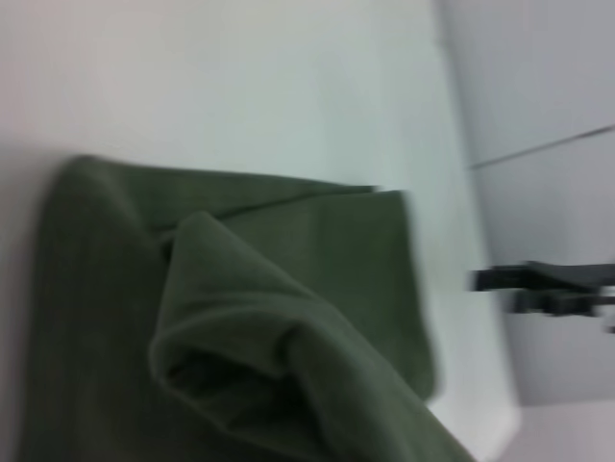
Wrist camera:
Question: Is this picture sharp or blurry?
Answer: The picture is blurry, with soft edges throughout.

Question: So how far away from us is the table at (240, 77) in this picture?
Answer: around 0.414m

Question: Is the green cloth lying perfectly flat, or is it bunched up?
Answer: It is bunched up, with a raised fold in the front.

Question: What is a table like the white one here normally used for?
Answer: Putting things on or working at

